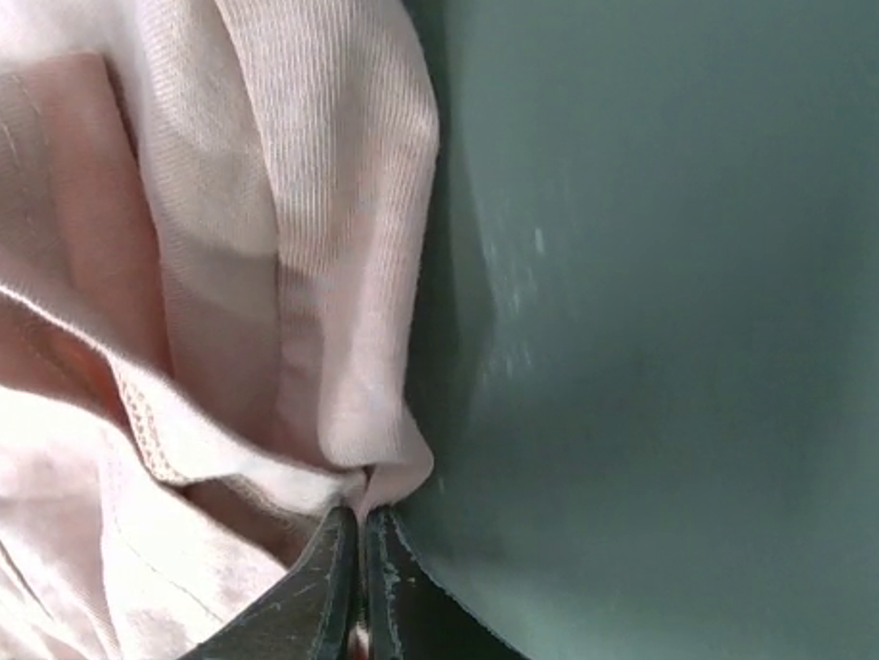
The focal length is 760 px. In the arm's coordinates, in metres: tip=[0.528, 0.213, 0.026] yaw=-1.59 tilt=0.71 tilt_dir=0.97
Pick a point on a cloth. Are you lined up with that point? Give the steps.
Cloth: pixel (100, 200)
Where the gripper would land, going straight down: (370, 516)
Error right in the image ≈ -0.050 m
Error up in the image ≈ 0.057 m
Image right, in the arm's axes = (cos(yaw), sin(yaw)) = (cos(-1.59), sin(-1.59)) = (-0.019, -1.000)
Image up, in the arm's axes = (-sin(yaw), cos(yaw)) = (1.000, -0.019)
Move = error right × image right + error up × image up = -0.050 × (-0.019, -1.000) + 0.057 × (1.000, -0.019) = (0.058, 0.049) m
New position = tip + move = (0.528, 0.213) + (0.058, 0.049) = (0.586, 0.262) m
Length of the move = √(0.058² + 0.049²) = 0.076 m
Lined up (within 0.02 m)? 0.076 ≥ 0.02, so no
